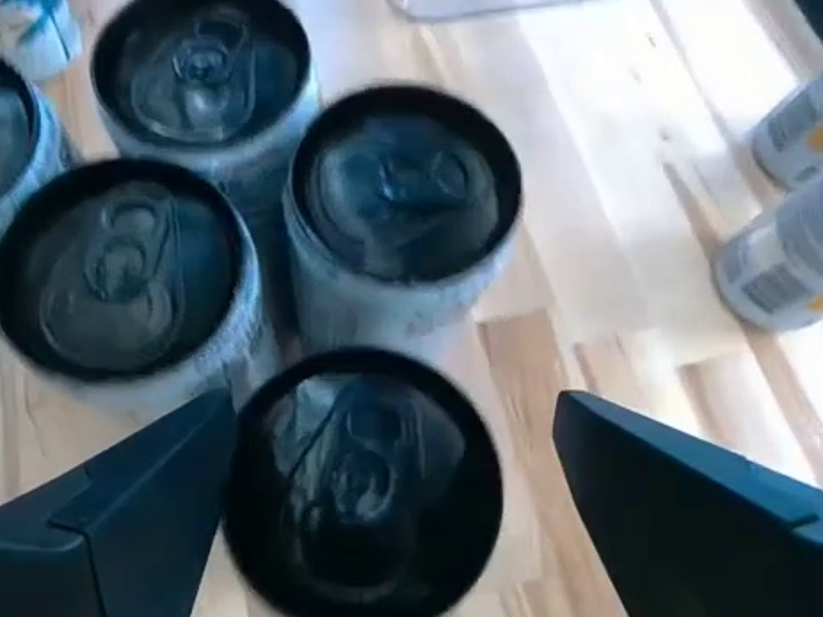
Where along the depth axis is the black-topped soda can at (361, 525), counting from the camera?
Answer: 4.1 inches
Looking at the wrist camera feed, what's the up/down separation between the black-topped soda can at (361, 525) and the gripper's pointing line?
Answer: down 0.7 inches
sideways offset the black-topped soda can at (361, 525) vs gripper
Answer: left 0.3 inches
